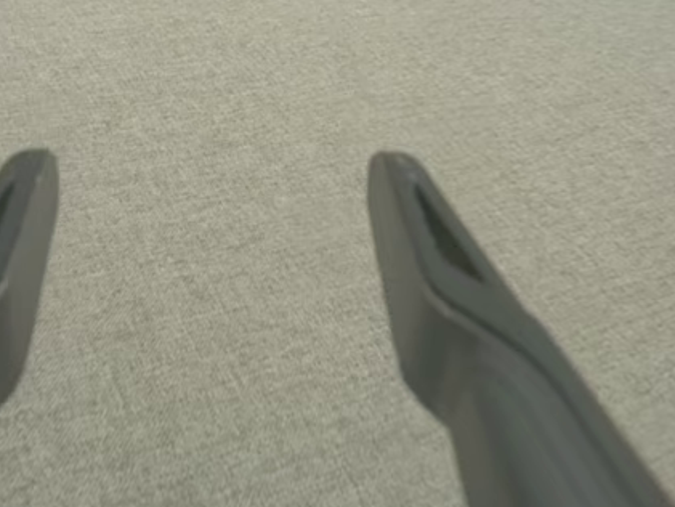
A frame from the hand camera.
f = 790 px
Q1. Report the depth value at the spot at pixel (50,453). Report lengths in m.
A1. The depth is 0.161 meters.

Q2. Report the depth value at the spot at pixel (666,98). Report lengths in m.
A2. The depth is 0.329 meters.

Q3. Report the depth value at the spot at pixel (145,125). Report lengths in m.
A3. The depth is 0.237 meters.

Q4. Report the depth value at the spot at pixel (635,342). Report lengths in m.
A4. The depth is 0.230 meters.

